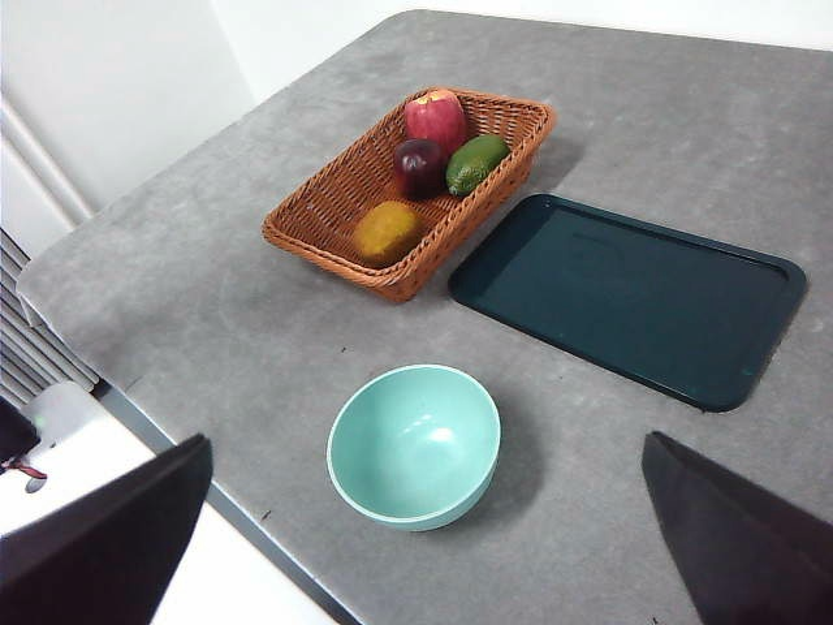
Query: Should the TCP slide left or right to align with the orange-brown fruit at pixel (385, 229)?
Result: left
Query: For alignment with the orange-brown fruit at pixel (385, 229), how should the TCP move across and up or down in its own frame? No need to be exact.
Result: left by 39 mm, down by 56 mm
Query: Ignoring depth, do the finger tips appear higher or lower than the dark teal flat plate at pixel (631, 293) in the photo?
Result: lower
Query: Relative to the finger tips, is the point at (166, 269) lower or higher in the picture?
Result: higher
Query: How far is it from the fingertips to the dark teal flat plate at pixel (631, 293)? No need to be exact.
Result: 419 mm
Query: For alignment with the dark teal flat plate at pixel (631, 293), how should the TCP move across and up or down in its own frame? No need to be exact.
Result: right by 175 mm, down by 96 mm
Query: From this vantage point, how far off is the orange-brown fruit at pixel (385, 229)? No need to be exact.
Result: 551 mm
